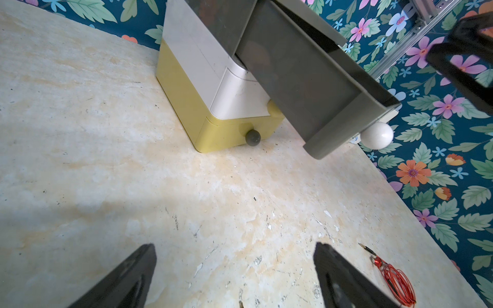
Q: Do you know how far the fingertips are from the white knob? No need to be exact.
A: 187 millimetres
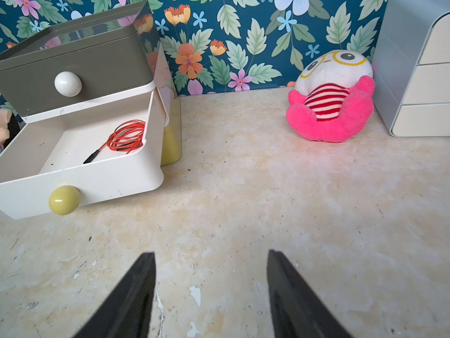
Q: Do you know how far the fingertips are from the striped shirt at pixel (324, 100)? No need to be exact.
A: 322 millimetres
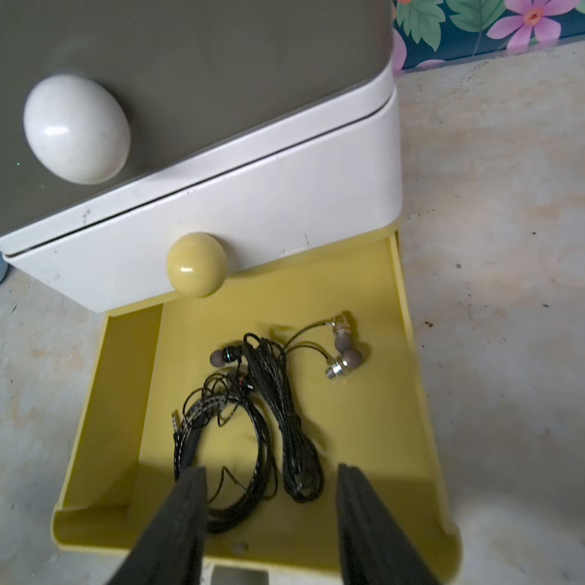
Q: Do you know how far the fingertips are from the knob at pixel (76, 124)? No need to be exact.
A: 110 millimetres
